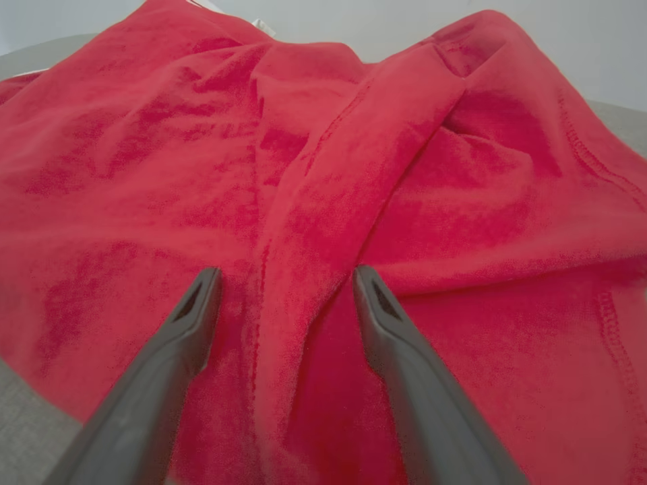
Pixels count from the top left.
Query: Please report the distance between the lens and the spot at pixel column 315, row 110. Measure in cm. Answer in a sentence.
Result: The spot at pixel column 315, row 110 sits 17.3 centimetres from the camera.
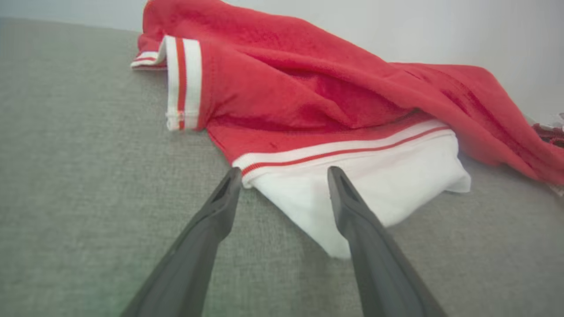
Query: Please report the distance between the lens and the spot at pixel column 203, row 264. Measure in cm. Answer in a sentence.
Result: The spot at pixel column 203, row 264 sits 6.8 centimetres from the camera.
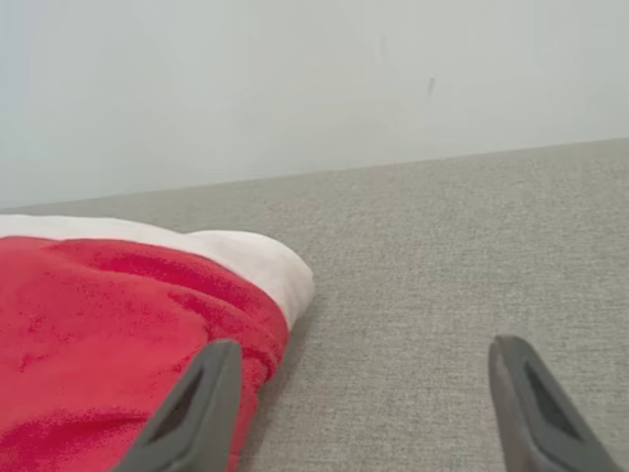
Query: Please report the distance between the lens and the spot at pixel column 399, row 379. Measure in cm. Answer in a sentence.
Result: The spot at pixel column 399, row 379 sits 20.3 centimetres from the camera.
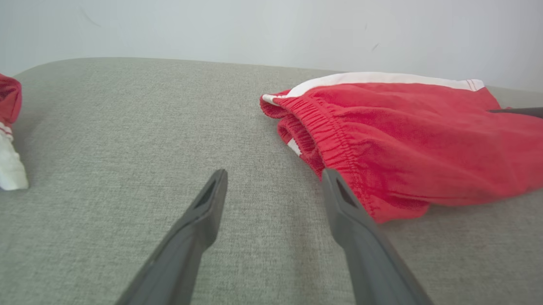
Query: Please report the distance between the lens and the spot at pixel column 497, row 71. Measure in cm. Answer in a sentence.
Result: The spot at pixel column 497, row 71 sits 54.7 centimetres from the camera.
